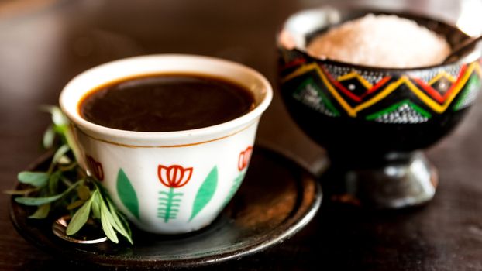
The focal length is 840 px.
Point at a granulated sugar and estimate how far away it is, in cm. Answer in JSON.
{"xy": [380, 43], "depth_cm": 34.2}
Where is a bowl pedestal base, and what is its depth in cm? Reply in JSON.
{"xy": [384, 182], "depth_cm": 35.4}
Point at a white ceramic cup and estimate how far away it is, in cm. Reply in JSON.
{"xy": [168, 158], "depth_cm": 29.1}
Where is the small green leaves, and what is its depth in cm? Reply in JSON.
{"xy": [70, 180], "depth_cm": 32.7}
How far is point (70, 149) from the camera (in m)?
0.343
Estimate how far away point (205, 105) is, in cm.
32.0
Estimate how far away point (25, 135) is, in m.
0.396
